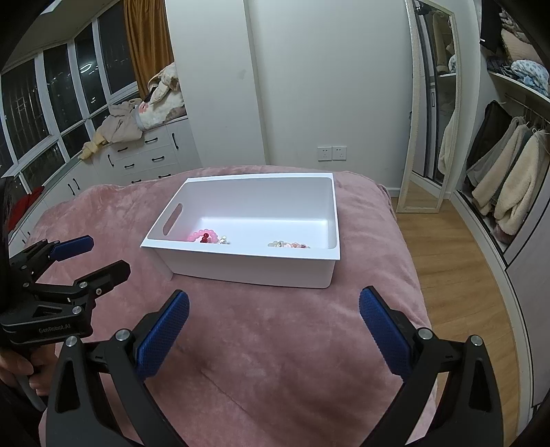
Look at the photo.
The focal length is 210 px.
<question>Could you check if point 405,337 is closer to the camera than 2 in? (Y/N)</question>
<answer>N</answer>
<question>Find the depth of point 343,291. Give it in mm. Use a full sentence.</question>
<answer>Point 343,291 is at a depth of 290 mm.</answer>
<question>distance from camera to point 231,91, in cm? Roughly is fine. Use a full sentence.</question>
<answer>In camera coordinates, point 231,91 has a depth of 85 cm.</answer>
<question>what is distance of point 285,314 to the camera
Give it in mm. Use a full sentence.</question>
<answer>The z-distance from the camera to point 285,314 is 285 mm.</answer>
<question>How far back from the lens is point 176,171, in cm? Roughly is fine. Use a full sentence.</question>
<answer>The estimated depth of point 176,171 from the camera is 155 cm.</answer>
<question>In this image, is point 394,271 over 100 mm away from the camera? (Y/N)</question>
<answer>Y</answer>
